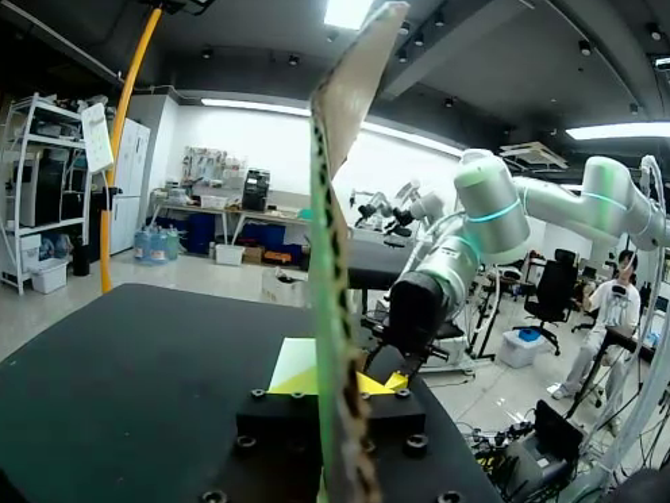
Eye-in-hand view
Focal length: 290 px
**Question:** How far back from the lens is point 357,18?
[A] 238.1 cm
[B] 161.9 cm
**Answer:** [B] 161.9 cm

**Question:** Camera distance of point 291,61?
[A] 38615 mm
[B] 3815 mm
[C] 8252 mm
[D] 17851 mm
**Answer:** [B] 3815 mm

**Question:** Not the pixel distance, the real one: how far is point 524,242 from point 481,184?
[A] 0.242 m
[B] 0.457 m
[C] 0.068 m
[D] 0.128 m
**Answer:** [D] 0.128 m

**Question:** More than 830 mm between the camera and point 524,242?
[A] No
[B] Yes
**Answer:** [A] No

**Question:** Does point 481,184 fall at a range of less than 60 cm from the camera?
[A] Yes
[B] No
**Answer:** [A] Yes

